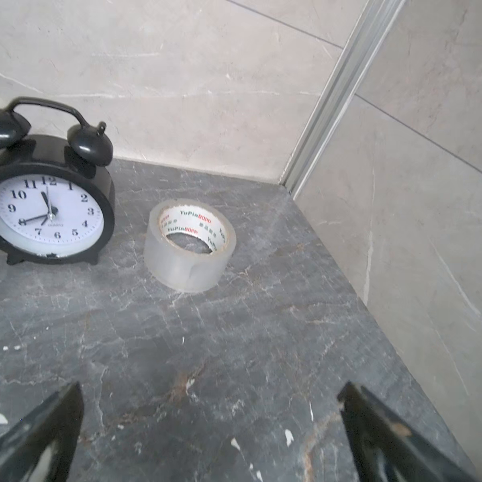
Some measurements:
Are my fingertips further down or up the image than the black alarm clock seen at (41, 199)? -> down
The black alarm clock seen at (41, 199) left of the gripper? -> yes
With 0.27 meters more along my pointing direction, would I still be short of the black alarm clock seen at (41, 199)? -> no
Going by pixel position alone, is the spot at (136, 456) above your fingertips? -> no
